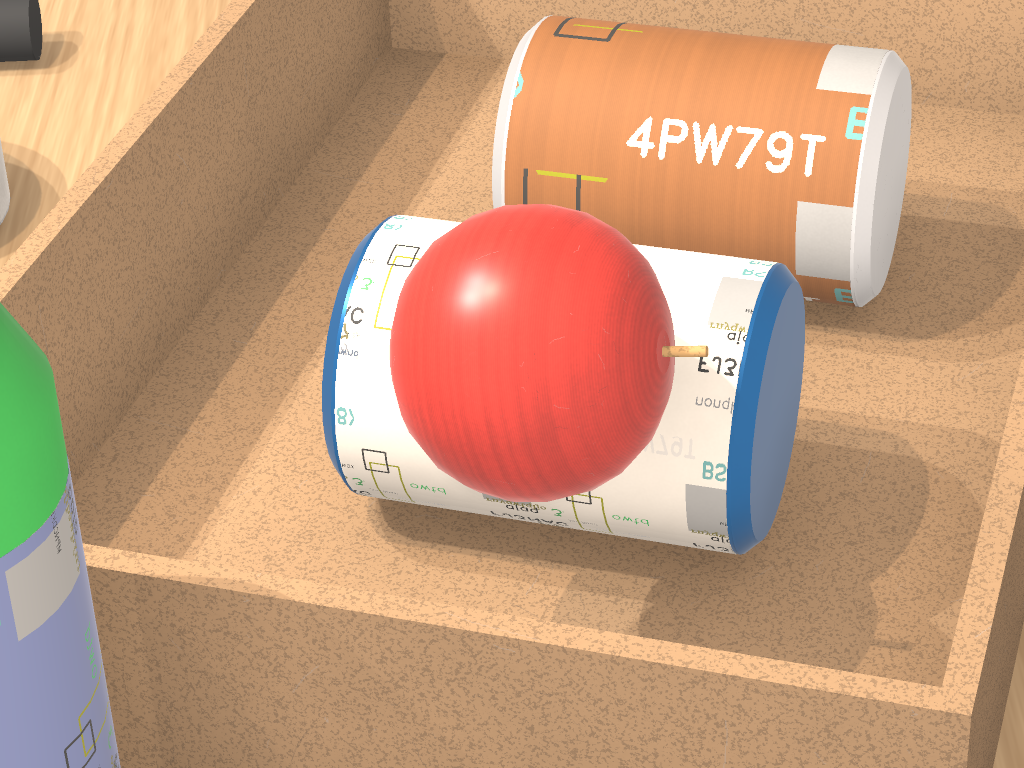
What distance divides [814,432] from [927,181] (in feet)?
0.463

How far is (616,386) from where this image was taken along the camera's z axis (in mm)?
554

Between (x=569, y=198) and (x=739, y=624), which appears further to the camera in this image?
(x=569, y=198)

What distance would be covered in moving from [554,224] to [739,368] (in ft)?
0.226

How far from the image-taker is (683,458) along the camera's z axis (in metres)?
0.609

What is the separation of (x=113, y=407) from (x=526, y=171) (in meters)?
0.134

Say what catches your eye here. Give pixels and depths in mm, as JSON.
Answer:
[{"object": "can", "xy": [714, 144], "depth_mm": 704}]

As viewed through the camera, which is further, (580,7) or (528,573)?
(580,7)

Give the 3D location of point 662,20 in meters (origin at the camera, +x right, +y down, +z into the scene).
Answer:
(0.051, -0.122, 0.852)

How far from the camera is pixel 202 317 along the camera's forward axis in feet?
2.464

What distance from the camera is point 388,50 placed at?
2.907 ft

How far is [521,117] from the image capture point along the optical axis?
28.31 inches

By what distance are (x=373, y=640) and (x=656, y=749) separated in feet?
0.206

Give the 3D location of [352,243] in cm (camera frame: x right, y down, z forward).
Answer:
(-4.9, -4.3, 78.2)

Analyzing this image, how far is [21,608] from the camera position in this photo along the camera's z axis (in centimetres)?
47.9

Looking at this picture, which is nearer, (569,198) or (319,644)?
(319,644)

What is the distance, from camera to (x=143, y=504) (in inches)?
26.64

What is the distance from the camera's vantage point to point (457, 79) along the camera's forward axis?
868 mm
